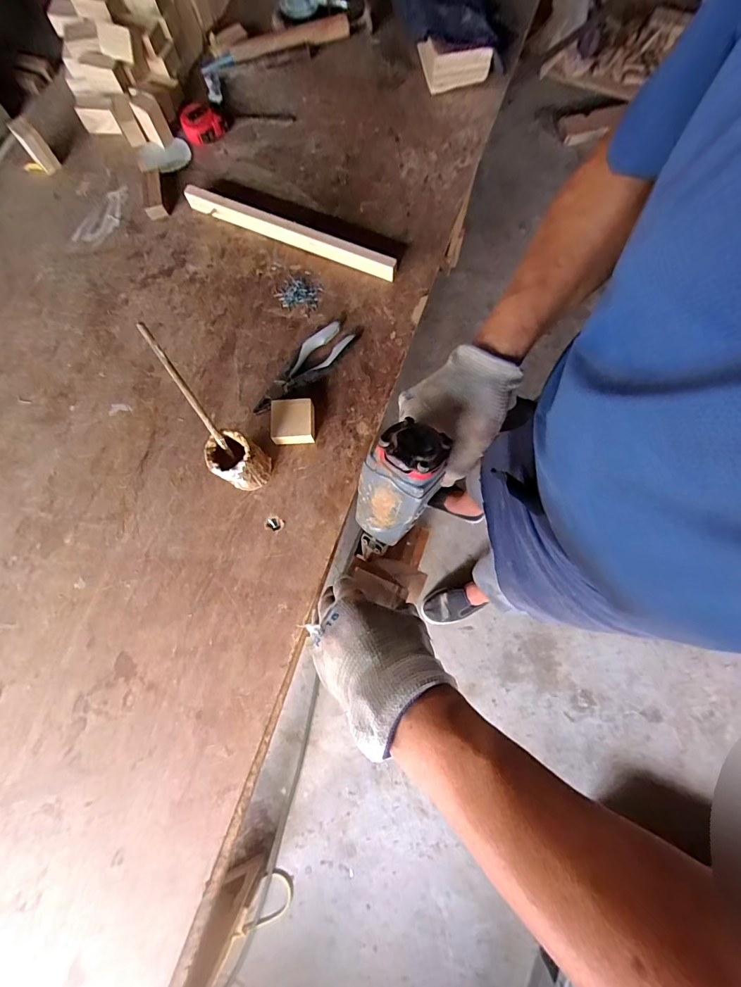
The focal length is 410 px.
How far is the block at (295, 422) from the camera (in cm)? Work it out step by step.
Edges: (293, 398), (293, 445)
Physical size across the line of sight ≈ 7.0 cm
Size in the image = 445 − 398 = 47 px
Depth = focal length × physical size / size in the image = 410 × 7.0 / 47 = 61.1 cm
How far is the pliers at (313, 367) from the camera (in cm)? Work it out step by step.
Edges: (342, 321), (256, 414)
Physical size across the line of sight ≈ 19.4 cm
Size in the image = √((342 − 256)² + (414 − 321)²) = 127 px
Depth = focal length × physical size / size in the image = 410 × 19.4 / 127 = 62.6 cm
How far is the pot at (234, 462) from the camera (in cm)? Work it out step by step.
Edges: (206, 440), (267, 483)
Physical size across the line of sight ≈ 10.2 cm
Size in the image = √((267 − 206)² + (483 − 440)²) = 75 px
Depth = focal length × physical size / size in the image = 410 × 10.2 / 75 = 55.8 cm
